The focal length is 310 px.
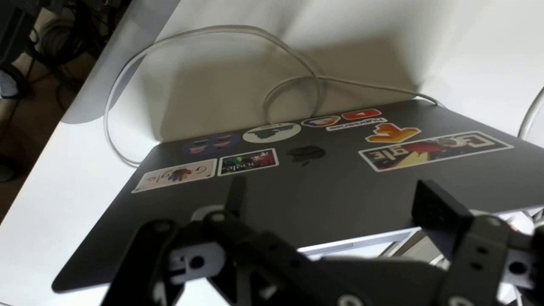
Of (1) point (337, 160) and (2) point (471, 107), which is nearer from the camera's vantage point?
(1) point (337, 160)

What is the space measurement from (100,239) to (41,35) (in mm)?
1030

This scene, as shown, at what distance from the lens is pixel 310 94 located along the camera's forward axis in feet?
1.12

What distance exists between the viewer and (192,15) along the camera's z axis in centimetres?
29.4

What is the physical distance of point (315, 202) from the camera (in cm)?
18.6

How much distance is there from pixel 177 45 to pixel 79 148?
0.16 meters

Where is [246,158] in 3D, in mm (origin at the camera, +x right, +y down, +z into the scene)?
(-23, 4, 266)

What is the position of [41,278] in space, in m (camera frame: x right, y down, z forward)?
(-0.320, 0.170, 0.430)

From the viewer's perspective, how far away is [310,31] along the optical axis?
0.31 meters

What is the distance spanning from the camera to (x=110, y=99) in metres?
0.32

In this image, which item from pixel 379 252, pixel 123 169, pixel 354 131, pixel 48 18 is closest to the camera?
pixel 354 131

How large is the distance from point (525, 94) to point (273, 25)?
1.019ft

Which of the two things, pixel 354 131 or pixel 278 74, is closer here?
pixel 354 131

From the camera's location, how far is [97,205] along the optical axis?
382 millimetres

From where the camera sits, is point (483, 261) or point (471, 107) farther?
point (471, 107)

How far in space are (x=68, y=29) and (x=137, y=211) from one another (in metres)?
0.97

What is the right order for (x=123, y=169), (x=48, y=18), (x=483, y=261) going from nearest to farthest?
(x=483, y=261), (x=123, y=169), (x=48, y=18)

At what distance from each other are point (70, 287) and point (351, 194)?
0.505 ft

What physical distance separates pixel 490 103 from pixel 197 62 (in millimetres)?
341

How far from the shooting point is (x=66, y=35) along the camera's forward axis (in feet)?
3.05

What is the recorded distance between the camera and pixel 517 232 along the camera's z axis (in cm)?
11.8

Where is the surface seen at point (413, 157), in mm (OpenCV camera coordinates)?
(100, 2, 223)

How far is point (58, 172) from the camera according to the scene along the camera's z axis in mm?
356
